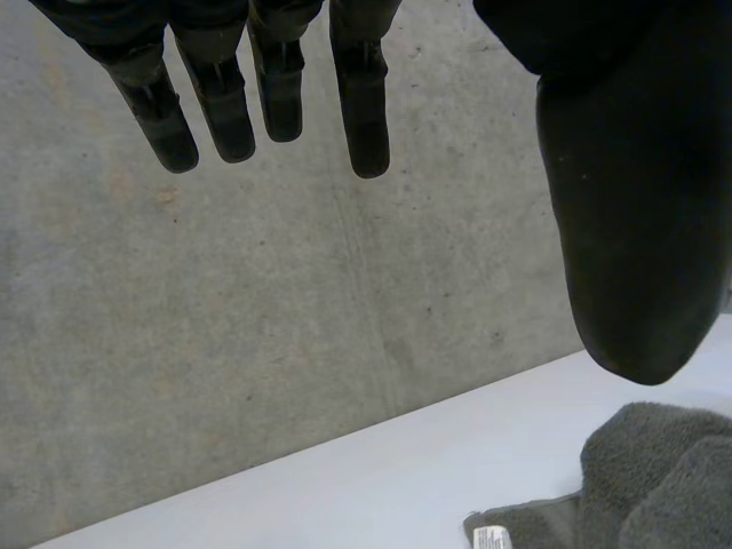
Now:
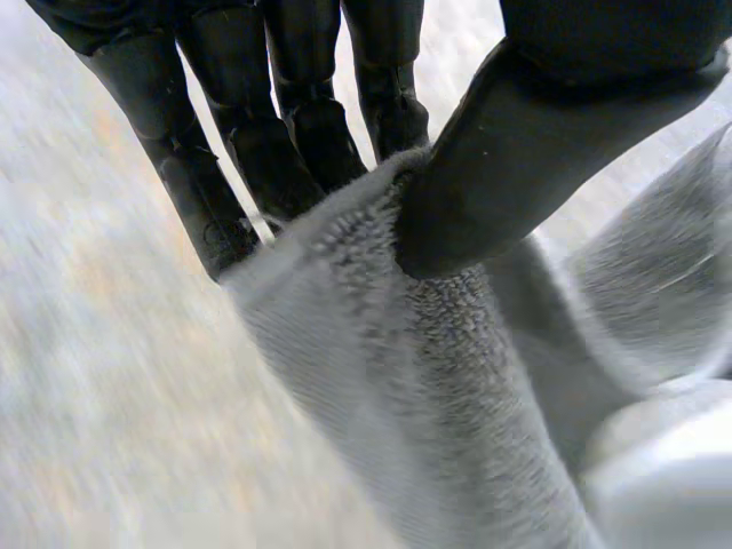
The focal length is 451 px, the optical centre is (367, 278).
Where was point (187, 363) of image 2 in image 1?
[127, 290]
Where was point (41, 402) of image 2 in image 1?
[9, 311]
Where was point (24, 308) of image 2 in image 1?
out of view
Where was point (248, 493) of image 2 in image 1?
[174, 391]
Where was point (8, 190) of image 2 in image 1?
out of view
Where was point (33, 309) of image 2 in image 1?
out of view
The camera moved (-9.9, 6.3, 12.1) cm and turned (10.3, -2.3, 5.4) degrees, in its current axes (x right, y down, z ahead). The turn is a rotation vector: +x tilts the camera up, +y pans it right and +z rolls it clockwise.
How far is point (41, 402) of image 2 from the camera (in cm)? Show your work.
Same point in image 1: (9, 311)
Lens distortion: small
With the camera's turn undone = (9, 311) rotated by (-10.3, 2.3, -5.4) degrees = (34, 426)
Disparity in y = 426 - 402 = 24 px
Pixels from centre = 426 - 278 = 148 px
Depth = (focal length * move down - pixels from centre * move ahead) / disparity = (451 * 6.3 - 148 * 12.1) / 24 = (2841.3 - 1790.8) / 24 = 1050.5 / 24 = 43.8 cm
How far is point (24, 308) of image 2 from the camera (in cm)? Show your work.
Same point in image 1: out of view, so can't triangulate
Depth by eye ≈ 45.7 cm
